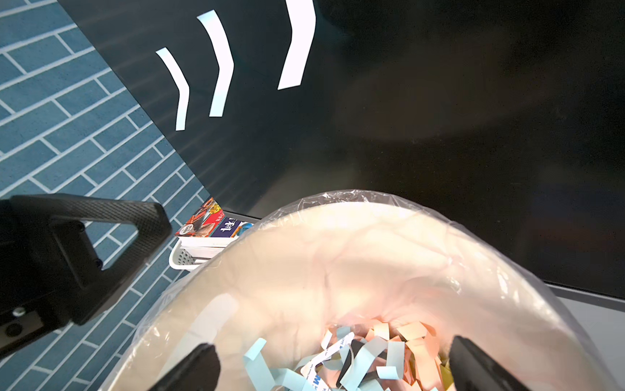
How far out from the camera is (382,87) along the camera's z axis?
0.548 ft

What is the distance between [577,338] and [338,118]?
0.177 metres

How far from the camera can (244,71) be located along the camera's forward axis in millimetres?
219

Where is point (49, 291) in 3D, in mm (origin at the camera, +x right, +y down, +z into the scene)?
(-123, 42, 120)

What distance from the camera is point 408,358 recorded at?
0.253 m

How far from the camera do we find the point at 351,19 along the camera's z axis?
0.151 meters

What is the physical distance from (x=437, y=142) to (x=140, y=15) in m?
0.281

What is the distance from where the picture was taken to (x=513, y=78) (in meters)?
0.129

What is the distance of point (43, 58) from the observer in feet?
1.757

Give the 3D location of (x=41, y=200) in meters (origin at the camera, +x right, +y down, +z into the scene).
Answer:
(-0.126, 0.002, 0.121)

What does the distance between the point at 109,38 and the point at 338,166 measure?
0.284 metres

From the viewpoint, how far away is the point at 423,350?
244mm

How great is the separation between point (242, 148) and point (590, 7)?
0.279 meters

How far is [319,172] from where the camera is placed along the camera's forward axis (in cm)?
25.3

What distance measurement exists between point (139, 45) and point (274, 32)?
17.8 cm

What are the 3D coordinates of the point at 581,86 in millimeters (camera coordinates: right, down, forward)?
(137, -51, 118)

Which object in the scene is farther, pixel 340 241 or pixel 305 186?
pixel 305 186

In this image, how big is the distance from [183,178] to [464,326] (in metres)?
0.779

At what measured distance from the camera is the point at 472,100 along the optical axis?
14.5 centimetres

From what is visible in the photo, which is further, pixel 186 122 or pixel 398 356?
pixel 186 122

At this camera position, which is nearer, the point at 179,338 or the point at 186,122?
the point at 179,338

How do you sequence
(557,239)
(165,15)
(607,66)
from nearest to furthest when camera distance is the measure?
1. (607,66)
2. (557,239)
3. (165,15)

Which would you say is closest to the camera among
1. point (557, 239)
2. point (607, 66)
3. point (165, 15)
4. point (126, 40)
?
point (607, 66)
